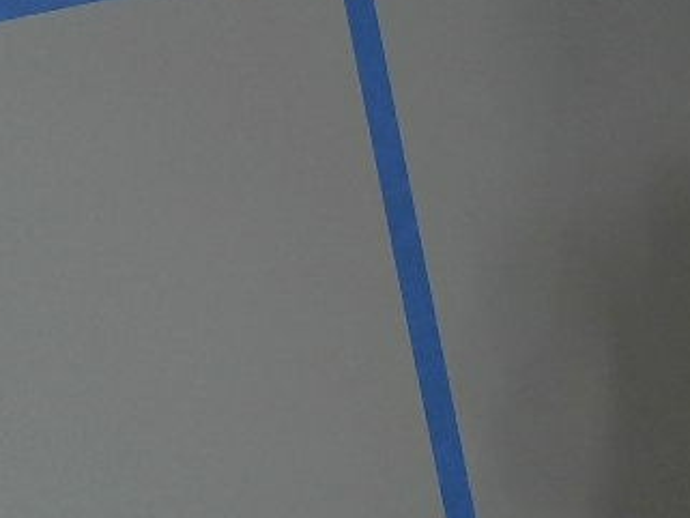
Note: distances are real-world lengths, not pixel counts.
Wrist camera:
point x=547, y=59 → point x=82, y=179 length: 0.166 metres
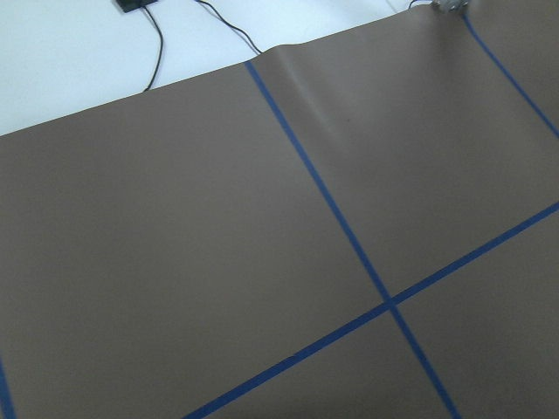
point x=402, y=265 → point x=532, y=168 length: 0.279 metres
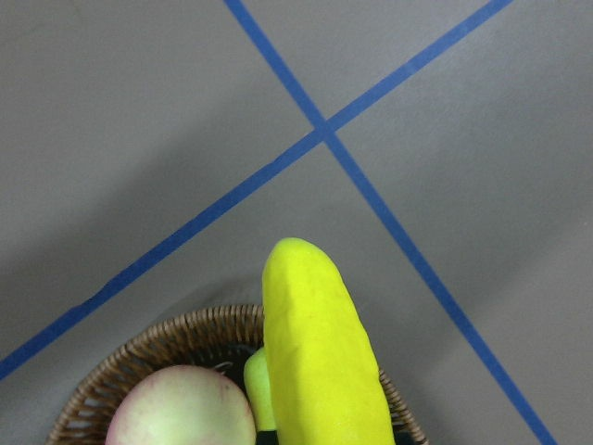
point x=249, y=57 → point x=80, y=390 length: 0.256 metres
